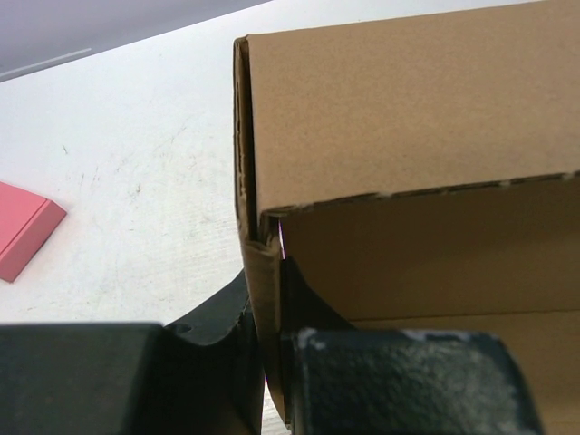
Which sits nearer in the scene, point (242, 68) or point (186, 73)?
point (242, 68)

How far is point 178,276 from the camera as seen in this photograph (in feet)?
0.981

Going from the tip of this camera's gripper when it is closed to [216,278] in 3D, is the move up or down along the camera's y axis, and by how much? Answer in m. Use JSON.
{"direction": "down", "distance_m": 0.029}

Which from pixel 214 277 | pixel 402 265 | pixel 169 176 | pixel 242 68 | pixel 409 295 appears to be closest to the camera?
pixel 242 68

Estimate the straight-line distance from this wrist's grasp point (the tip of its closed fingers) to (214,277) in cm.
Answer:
15.6

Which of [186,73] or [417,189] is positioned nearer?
[417,189]

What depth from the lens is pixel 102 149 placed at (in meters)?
0.402

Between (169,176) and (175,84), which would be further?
(175,84)

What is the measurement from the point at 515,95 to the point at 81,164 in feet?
1.404

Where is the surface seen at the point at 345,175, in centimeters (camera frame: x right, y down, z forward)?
(1.1, -0.9, 6.6)

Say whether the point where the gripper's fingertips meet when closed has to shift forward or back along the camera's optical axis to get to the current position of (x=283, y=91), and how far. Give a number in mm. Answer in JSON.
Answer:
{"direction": "back", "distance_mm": 71}

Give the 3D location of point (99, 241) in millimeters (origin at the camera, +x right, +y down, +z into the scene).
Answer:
(-178, 19, 334)

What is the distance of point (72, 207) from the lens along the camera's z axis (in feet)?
1.194

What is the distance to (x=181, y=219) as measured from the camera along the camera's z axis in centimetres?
32.9

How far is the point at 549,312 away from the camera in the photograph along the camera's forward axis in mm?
223

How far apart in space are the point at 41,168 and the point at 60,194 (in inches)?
2.33

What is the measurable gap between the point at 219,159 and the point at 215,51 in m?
0.191

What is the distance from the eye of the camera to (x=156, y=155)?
380mm

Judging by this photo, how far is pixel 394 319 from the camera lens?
0.714 ft

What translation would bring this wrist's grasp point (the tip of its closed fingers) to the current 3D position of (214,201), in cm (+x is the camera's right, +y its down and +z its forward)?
(-6.4, -3.6, 18.3)

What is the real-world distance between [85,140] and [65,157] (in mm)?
29

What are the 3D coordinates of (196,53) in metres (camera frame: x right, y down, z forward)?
(-0.121, -0.221, 0.467)

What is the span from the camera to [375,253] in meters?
0.173

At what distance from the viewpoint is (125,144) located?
1.309 ft

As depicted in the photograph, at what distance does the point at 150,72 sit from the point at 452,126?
1.579 feet

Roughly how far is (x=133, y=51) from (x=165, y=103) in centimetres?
14.5

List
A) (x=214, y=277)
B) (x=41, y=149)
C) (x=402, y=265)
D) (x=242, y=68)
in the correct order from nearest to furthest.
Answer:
(x=242, y=68), (x=402, y=265), (x=214, y=277), (x=41, y=149)
